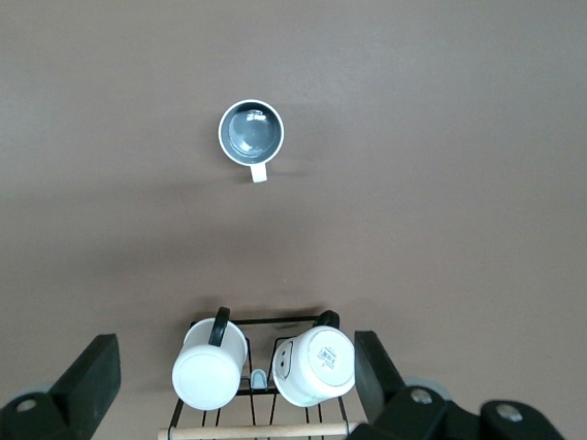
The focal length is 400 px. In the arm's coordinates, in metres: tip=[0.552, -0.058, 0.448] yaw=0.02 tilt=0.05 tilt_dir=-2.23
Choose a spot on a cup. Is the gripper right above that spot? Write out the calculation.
Cup: pixel (212, 358)
Spot straight below the gripper: (263, 187)
Gap right in the image ≈ -0.064 m
Gap up in the image ≈ -0.196 m
Image right, in the arm's axes = (cos(yaw), sin(yaw)) = (cos(0.02), sin(0.02)) = (1.000, 0.020)
Image up, in the arm's axes = (-sin(yaw), cos(yaw)) = (-0.020, 1.000)
Move = gap right · image right + gap up · image up = -0.064 · (1.000, 0.020) + (-0.196) · (-0.020, 1.000) = (-0.060, -0.197) m
Goal = tip + move = (0.552, -0.058) + (-0.060, -0.197) = (0.492, -0.255) m
Distance to move = √((-0.060)² + (-0.197)²) = 0.206 m
Lined up (within 0.02 m)? 0.206 ≥ 0.02, so no
